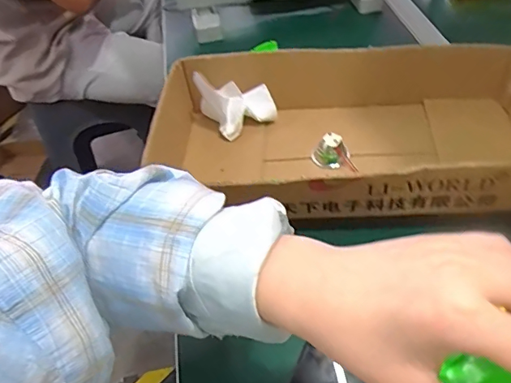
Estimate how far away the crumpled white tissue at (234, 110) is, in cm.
58.5
